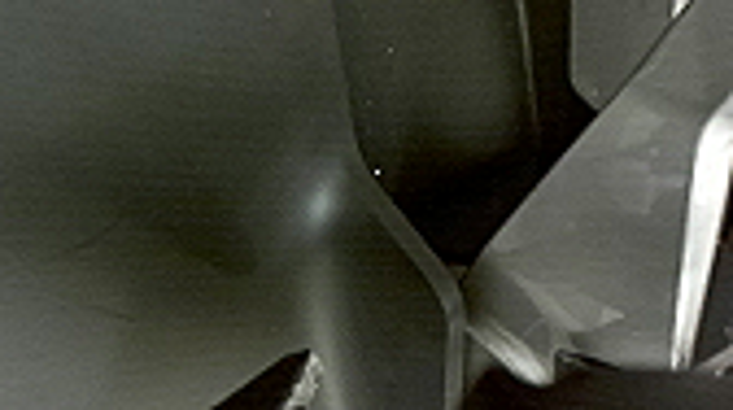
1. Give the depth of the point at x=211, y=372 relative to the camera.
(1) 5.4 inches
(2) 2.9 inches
(1)
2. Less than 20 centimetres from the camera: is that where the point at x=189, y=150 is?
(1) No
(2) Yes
(2)
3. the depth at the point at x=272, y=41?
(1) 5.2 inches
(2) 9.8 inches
(1)
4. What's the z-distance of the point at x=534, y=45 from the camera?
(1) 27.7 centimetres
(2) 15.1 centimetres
(1)
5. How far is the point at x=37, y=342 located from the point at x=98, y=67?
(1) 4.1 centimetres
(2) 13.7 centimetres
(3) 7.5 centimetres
(3)
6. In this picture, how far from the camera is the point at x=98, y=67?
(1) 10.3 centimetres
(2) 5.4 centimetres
(1)
